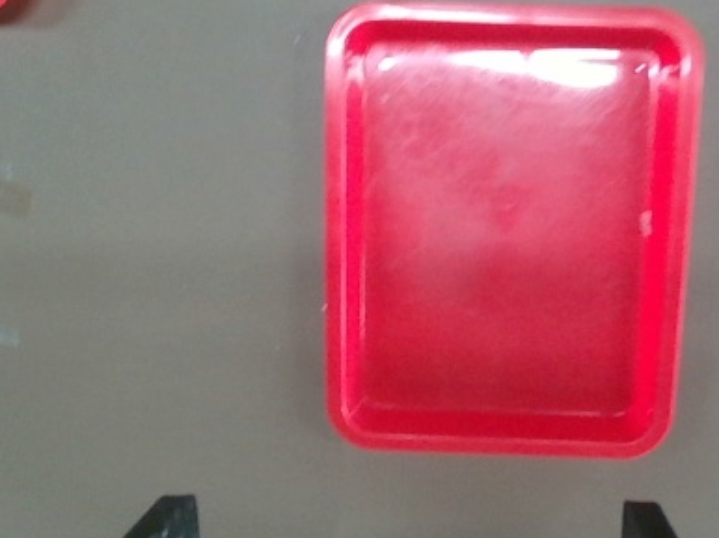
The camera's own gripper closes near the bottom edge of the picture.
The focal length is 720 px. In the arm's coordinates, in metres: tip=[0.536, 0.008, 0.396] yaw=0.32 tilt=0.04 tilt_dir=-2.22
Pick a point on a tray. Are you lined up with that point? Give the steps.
Tray: at (511, 144)
Going straight down, the gripper lands at: (462, 259)
Gap right in the picture ≈ 0.040 m
Gap up in the picture ≈ 0.089 m
Picture right, in the arm's axes = (cos(yaw), sin(yaw)) = (cos(0.32), sin(0.32)) = (0.949, 0.315)
Picture up, in the arm's axes = (-sin(yaw), cos(yaw)) = (-0.315, 0.949)
Move = gap right × picture right + gap up × picture up = 0.040 × (0.949, 0.315) + 0.089 × (-0.315, 0.949) = (0.010, 0.097) m
Target = tip + move = (0.536, 0.008) + (0.010, 0.097) = (0.546, 0.105) m
Distance to move = √(0.010² + 0.097²) = 0.098 m
Lined up (within 0.02 m)? 0.098 ≥ 0.02, so no
